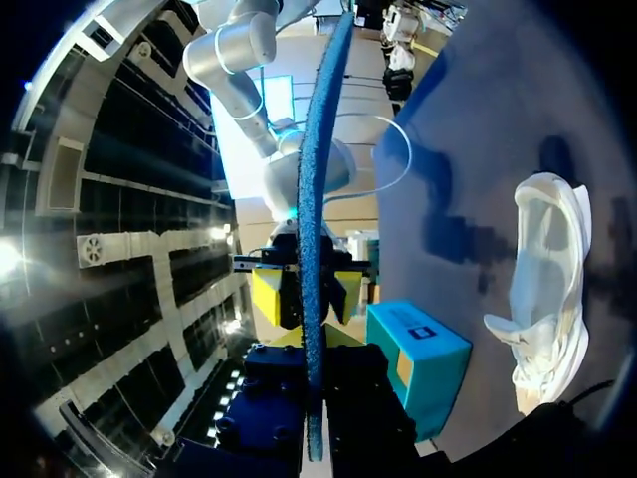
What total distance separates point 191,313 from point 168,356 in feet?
4.65

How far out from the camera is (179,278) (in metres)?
4.41

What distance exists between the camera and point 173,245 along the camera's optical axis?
4.25 meters

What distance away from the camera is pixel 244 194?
1.79 metres

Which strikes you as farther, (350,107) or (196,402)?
(196,402)

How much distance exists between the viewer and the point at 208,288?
5.51 metres

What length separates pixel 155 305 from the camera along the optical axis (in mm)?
3540

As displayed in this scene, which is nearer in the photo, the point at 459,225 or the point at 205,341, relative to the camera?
the point at 459,225

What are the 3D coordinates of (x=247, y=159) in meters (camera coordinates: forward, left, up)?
(1.571, 0.570, 0.693)

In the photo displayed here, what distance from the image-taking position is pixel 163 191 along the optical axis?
3.78 metres

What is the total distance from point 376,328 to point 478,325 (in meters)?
0.40

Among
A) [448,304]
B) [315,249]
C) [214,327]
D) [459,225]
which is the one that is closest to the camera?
[315,249]

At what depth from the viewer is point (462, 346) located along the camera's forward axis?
0.30 meters

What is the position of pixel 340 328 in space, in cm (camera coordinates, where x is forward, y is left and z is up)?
(241.8, -29.5, -102.4)

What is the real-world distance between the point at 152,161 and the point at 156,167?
187 mm

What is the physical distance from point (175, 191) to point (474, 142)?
18.011 ft

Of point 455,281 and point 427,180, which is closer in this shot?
point 455,281

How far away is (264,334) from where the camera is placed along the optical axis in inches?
99.18

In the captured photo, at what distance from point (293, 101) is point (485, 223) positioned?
5.063 ft

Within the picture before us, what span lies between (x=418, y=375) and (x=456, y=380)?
11.7 cm

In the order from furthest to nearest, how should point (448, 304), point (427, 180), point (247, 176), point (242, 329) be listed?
point (242, 329), point (247, 176), point (427, 180), point (448, 304)

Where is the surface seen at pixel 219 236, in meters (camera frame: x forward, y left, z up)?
(6.121, 3.050, 0.239)

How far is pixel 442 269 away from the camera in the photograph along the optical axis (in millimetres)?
439
